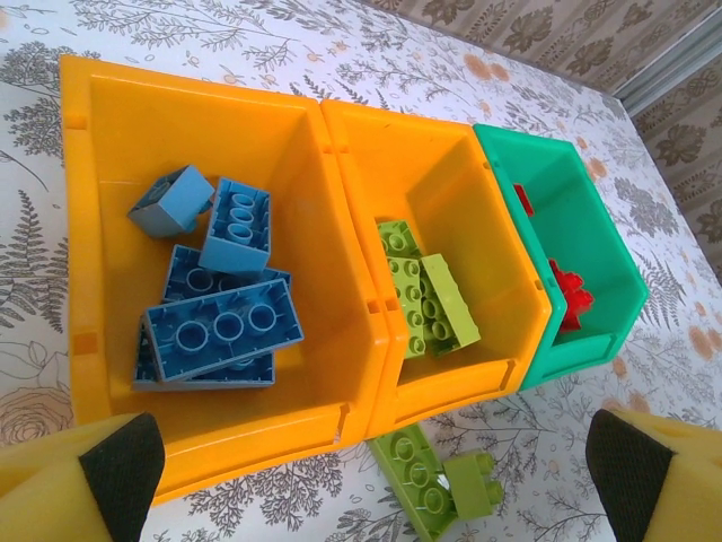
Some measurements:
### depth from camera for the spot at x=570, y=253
372 mm

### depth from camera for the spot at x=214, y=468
182 mm

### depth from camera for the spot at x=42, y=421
188 mm

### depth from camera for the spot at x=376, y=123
261 mm

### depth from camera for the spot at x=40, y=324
203 mm

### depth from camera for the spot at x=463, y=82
484 mm

